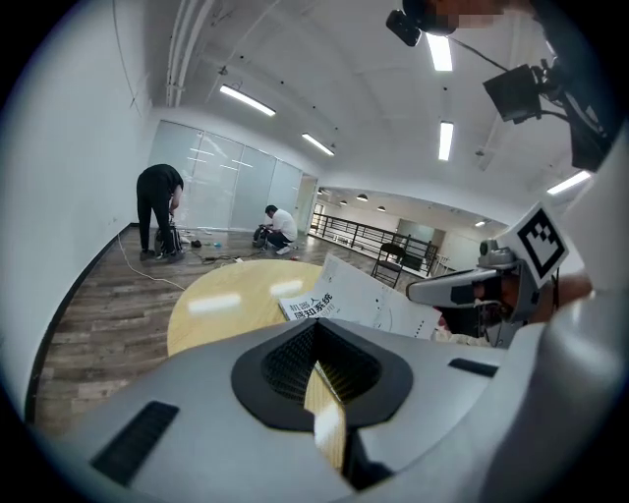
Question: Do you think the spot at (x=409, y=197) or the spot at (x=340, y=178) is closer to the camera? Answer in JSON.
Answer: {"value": "spot at (x=409, y=197)"}

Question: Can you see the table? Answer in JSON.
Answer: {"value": true}

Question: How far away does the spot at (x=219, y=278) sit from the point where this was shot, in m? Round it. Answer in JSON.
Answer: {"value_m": 0.3}

